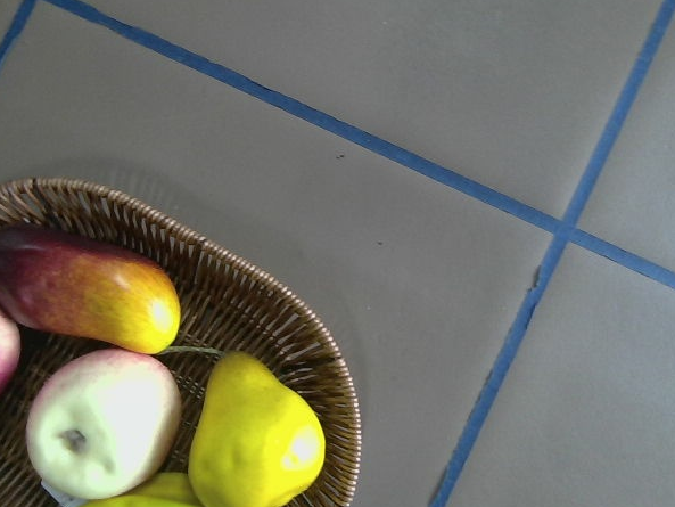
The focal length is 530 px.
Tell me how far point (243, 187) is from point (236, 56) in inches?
3.55

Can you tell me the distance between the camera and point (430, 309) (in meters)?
0.35

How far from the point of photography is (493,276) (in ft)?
1.17

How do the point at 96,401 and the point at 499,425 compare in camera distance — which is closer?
the point at 96,401

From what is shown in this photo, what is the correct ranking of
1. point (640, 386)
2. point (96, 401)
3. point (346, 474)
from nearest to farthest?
point (96, 401), point (346, 474), point (640, 386)

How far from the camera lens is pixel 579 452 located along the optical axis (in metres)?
0.35

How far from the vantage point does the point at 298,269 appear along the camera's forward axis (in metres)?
0.36

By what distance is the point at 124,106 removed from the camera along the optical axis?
358mm

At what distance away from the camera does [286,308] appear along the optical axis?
1.038 feet

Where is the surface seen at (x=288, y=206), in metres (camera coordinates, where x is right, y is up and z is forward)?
(-0.033, 0.032, 0.357)

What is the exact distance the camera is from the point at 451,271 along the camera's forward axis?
1.166 ft

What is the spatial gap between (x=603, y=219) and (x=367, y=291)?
0.17 metres

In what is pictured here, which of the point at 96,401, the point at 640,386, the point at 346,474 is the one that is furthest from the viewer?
the point at 640,386

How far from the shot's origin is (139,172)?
1.173 ft

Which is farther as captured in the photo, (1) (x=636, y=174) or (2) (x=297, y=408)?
(1) (x=636, y=174)

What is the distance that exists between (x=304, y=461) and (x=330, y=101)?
0.747 ft

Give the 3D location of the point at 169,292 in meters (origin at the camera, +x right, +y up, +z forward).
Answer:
(-0.100, -0.023, 0.311)

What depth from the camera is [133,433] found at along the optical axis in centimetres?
28.6

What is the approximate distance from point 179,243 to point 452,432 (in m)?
0.22

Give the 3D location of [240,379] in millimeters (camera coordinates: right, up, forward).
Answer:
(-56, -73, 305)

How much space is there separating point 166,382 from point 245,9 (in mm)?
251

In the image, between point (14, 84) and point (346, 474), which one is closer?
point (346, 474)

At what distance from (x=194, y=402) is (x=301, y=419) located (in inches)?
3.58
